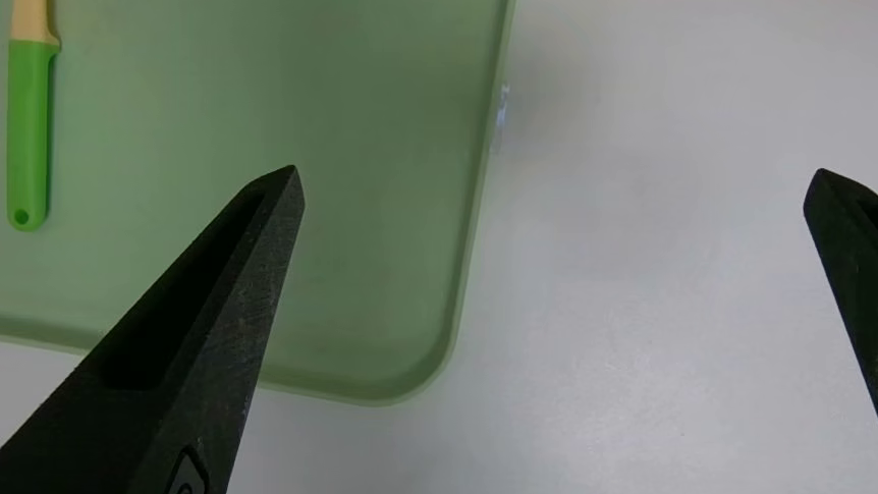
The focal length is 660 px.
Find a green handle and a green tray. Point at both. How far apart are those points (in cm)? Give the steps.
Green handle: at (30, 64), depth ≈ 26.3 cm
Green tray: at (296, 53), depth ≈ 27.6 cm
Offset across the image ≈ 10.4 cm
Depth offset = 27.6 − 26.3 = 1.3 cm
Distance = √(offset across the image² + depth offset²) = √(10.4² + 1.3²) = 10.5 cm
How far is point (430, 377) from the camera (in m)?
0.279
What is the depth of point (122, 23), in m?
0.275
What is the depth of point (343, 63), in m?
0.276
